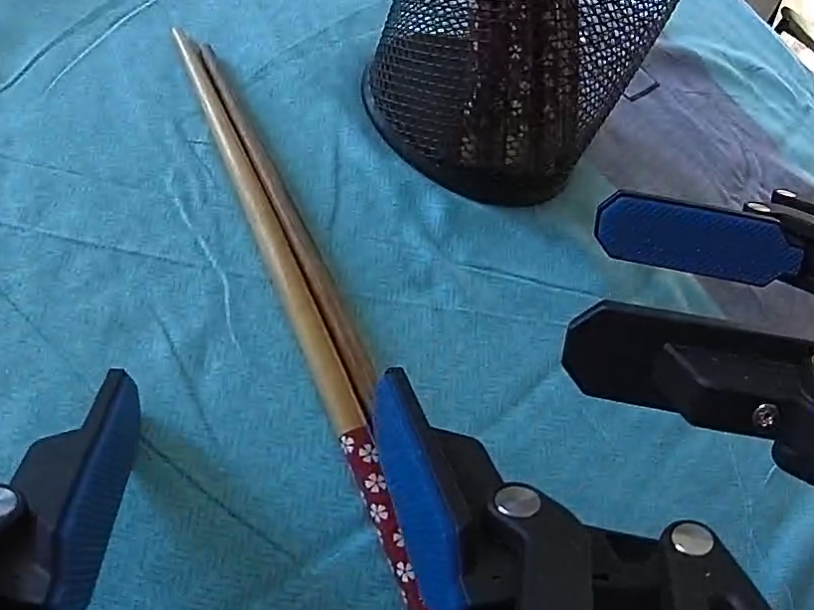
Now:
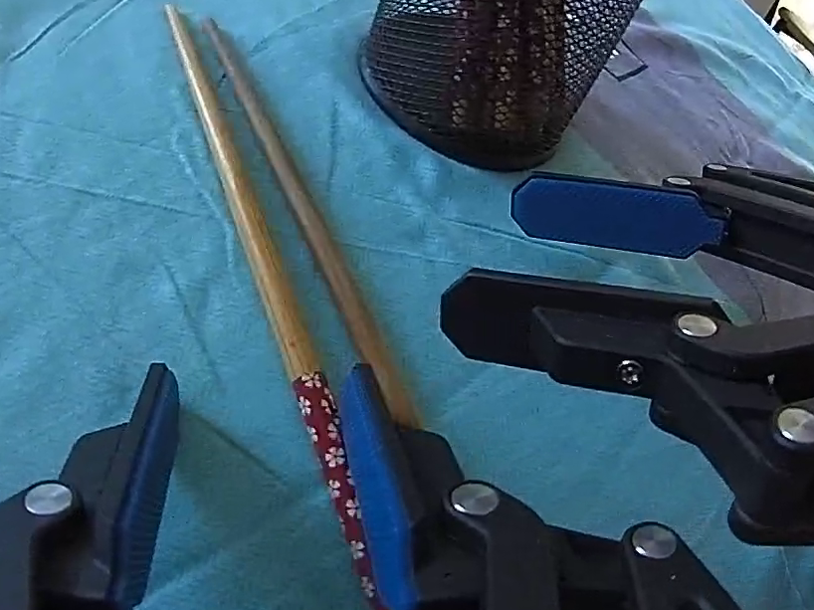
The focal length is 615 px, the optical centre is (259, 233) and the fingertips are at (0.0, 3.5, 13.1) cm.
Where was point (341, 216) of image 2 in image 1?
[345, 263]
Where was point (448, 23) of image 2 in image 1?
[457, 50]
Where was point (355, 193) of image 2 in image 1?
[360, 236]
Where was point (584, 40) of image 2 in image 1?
[598, 70]
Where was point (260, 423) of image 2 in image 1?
[259, 490]
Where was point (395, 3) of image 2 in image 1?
[402, 25]
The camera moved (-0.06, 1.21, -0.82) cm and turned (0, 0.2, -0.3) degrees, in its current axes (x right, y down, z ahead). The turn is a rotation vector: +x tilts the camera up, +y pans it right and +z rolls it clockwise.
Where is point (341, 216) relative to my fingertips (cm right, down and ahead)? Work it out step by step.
Same point in image 1: (345, 263)
Lens distortion: small
Corrected for the turn = (345, 263) rotated by (0, -0.2, 0.3) degrees = (343, 263)
Disparity in y = 263 - 216 = 47 px
Pixels from centre = 263 - 233 = 30 px
Depth = (focal length * move down - pixels from centre * move ahead) / disparity = (615 * 1.21 - 30 * (-0.82)) / 47 = (744.15 - (-24.6)) / 47 = 768.75 / 47 = 16.4 cm
Right of the camera = (x - centre x) * depth / focal length = (341 - 259) * 16.4 / 615 = 2.2 cm
Down from the camera = (y - centre y) * depth / focal length = (216 - 233) * 16.4 / 615 = -0.5 cm
Offset = (right, down, depth) - fingertips = (2.2, -0.5, 16.4) - (0.0, 3.5, 13.1) = (2.2, -4.0, 3.3) cm
Between the fingers? no
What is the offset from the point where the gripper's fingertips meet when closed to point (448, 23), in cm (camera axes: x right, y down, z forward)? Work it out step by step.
Same point in image 1: (457, 50)
Lens distortion: too large to triangulate
Estimated depth: about 16.4 cm
Right of the camera: about 5.4 cm
Down from the camera: about -6.1 cm
Offset = (right, down, depth) - fingertips = (5.4, -6.1, 16.4) - (0.0, 3.5, 13.1) = (5.4, -9.6, 3.3) cm
Between the fingers? no
